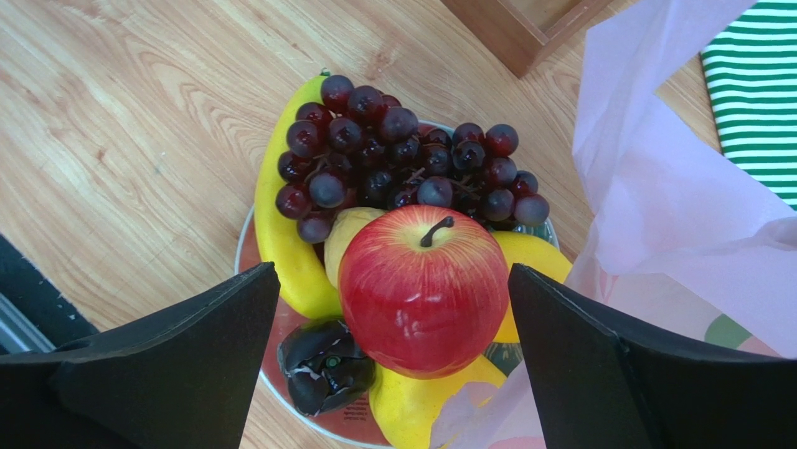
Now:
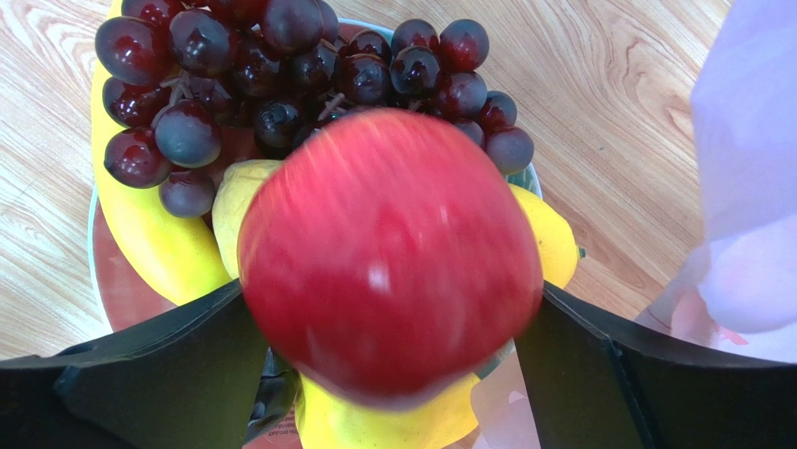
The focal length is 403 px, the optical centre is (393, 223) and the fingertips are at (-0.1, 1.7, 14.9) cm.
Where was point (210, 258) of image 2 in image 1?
[319, 274]
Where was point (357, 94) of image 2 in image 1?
[430, 168]
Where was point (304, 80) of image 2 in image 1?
[398, 158]
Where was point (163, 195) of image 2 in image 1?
[300, 226]
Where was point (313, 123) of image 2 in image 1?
[401, 186]
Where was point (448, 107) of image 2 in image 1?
[490, 179]
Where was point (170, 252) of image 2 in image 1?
[294, 267]
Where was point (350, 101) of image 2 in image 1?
[426, 173]
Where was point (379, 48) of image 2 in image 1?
[444, 140]
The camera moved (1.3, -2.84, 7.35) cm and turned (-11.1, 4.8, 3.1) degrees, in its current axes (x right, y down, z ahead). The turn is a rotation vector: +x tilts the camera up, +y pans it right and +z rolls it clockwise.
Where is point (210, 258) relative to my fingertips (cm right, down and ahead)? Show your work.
Same point in image 1: (319, 274)
Lens distortion: small
Without the rotation = (319, 274) rotated by (11.1, -4.8, -3.1) degrees = (285, 201)
Shift in x = 285 − 210 = 75 px
Pixels from centre = 285 − 393 = -108 px
Depth = (focal length × move right − pixels from centre × move ahead) ÷ shift = (403 × 1.3 − (-108) × 7.35) ÷ 75 = (523.9 − (-793.8)) ÷ 75 = 1317.7 ÷ 75 = 17.6 cm
Right of the camera = (x − centre x) × depth ÷ focal length = (210 − 393) × 17.6 ÷ 403 = -8.0 cm
Down from the camera = (y − centre y) × depth ÷ focal length = (258 − 223) × 17.6 ÷ 403 = 1.5 cm
From the fingertips = (right, down, depth) − fingertips = (-8.0, 1.5, 17.6) − (-0.1, 1.7, 14.9) = (-7.9, -0.2, 2.7) cm
Is that point where the fingertips would close? no
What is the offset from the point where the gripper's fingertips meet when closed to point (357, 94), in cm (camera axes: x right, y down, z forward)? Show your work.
Same point in image 1: (430, 168)
Lens distortion: small
Without the rotation = (430, 168) rotated by (11.1, -4.8, -3.1) degrees = (392, 85)
Shift in x = 392 − 357 = 35 px
Pixels from centre = 392 − 393 = -1 px
Depth = (focal length × move right − pixels from centre × move ahead) ÷ shift = (403 × 1.3 − (-1) × 7.35) ÷ 35 = (523.9 − (-7.35)) ÷ 35 = 531.25 ÷ 35 = 15.2 cm
Right of the camera = (x − centre x) × depth ÷ focal length = (357 − 393) × 15.2 ÷ 403 = -1.4 cm
Down from the camera = (y − centre y) × depth ÷ focal length = (94 − 223) × 15.2 ÷ 403 = -4.9 cm
From the fingertips = (right, down, depth) − fingertips = (-1.4, -4.9, 15.2) − (-0.1, 1.7, 14.9) = (-1.3, -6.6, 0.3) cm
Is that point where the fingertips would close? no
